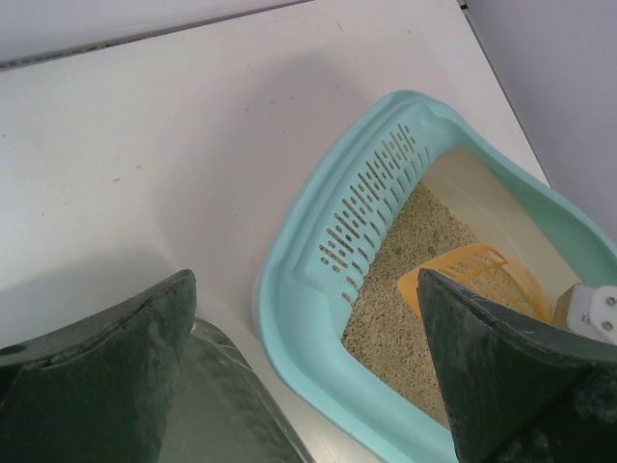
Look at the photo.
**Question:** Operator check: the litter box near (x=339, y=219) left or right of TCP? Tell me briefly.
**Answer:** Relative to the end effector, the litter box near (x=339, y=219) falls on the right.

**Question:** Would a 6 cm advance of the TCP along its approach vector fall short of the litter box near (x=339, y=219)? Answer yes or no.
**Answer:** yes

